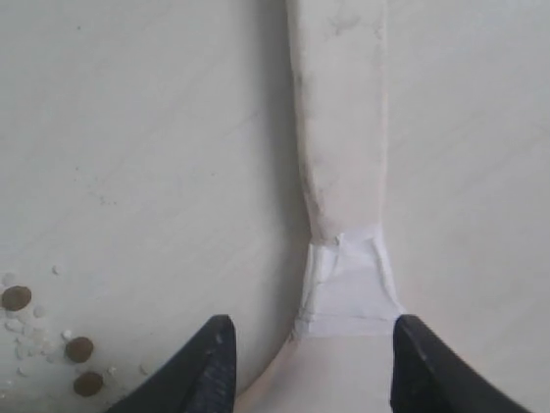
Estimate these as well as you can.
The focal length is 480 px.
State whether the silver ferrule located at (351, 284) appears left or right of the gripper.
I'd say right.

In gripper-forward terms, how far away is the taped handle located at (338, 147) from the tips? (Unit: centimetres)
3.2 centimetres forward.

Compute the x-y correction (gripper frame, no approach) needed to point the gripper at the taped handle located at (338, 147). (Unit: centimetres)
Move 0.6 centimetres right and 4.5 centimetres up.

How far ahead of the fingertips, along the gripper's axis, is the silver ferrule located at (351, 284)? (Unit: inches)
That'd be 1.1 inches.

